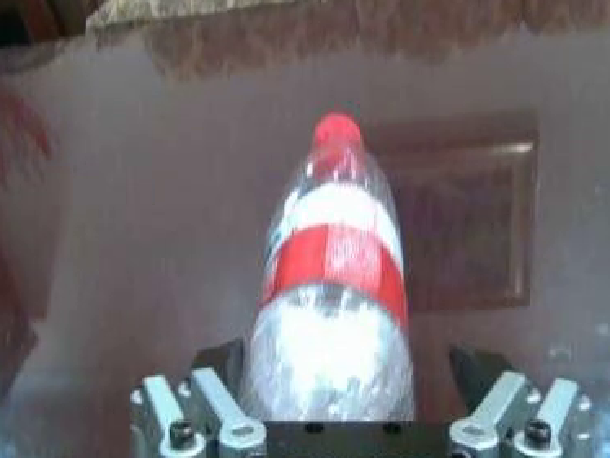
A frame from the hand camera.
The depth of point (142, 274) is 13.1 inches.
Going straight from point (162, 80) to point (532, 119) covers 15.9 inches.
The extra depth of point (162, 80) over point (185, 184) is 6.9 inches.
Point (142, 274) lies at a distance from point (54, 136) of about 10.1 inches.
